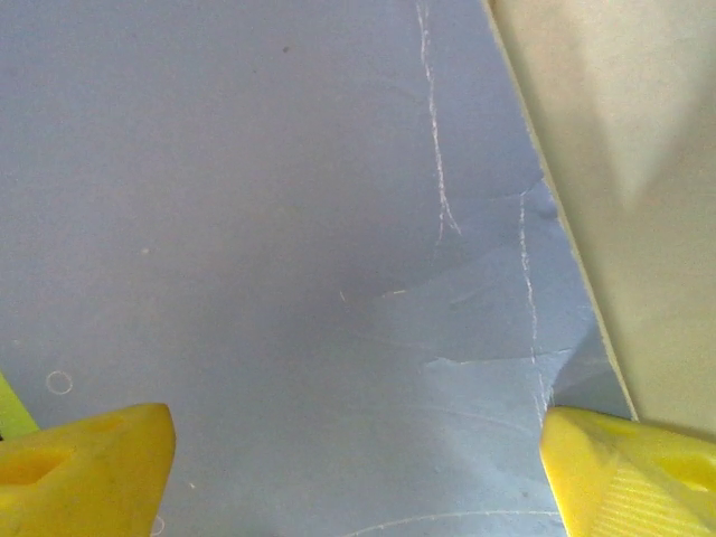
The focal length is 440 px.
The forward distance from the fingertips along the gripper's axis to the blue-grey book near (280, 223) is 3 cm.
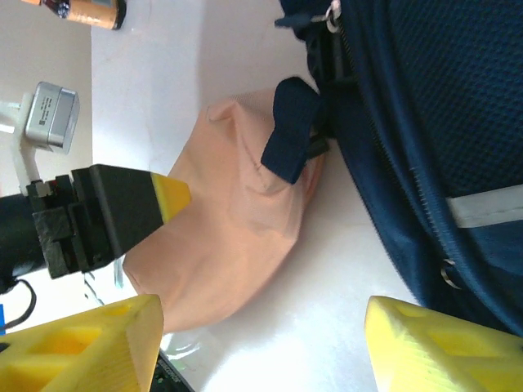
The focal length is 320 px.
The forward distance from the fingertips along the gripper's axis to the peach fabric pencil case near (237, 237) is 12 cm.
